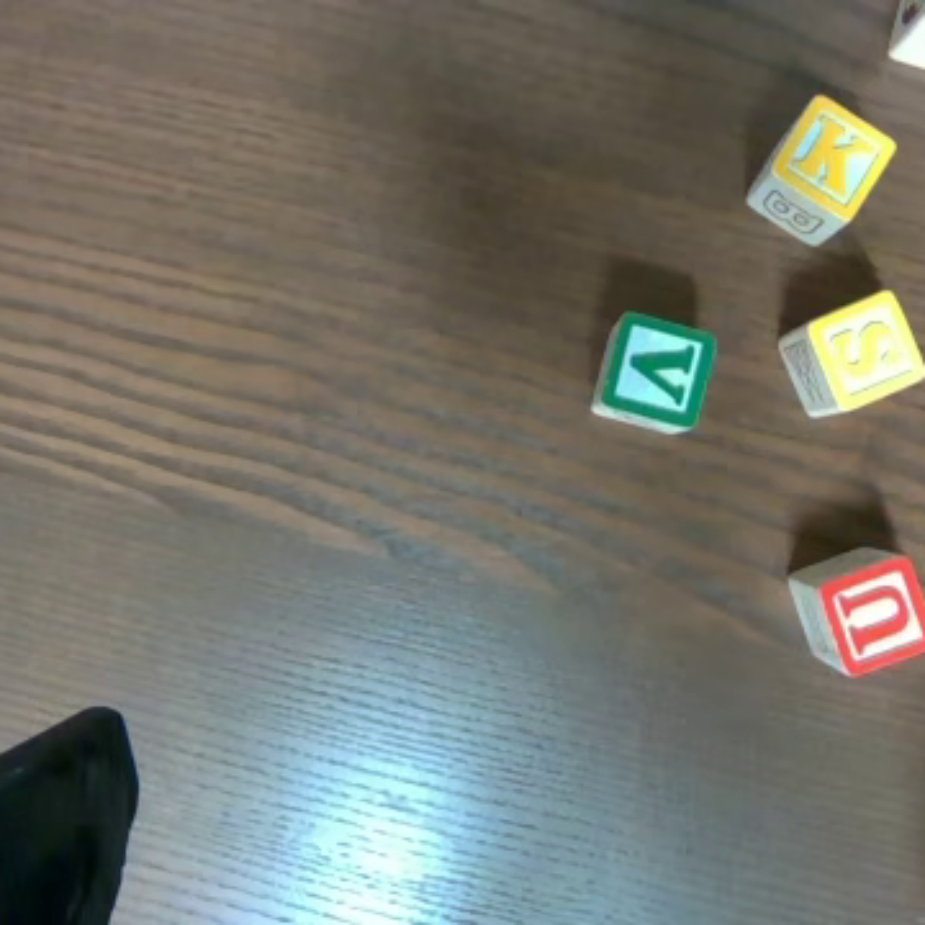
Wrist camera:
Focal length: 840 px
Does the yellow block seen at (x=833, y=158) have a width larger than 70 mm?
Nope

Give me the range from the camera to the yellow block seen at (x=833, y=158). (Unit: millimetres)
~260 mm

